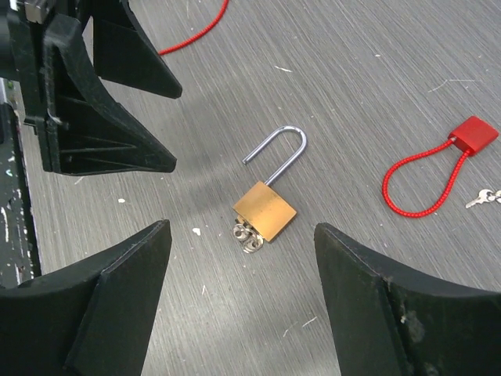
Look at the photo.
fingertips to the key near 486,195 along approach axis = 0.12 metres
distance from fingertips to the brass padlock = 0.18 metres
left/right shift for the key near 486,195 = right by 0.26 metres
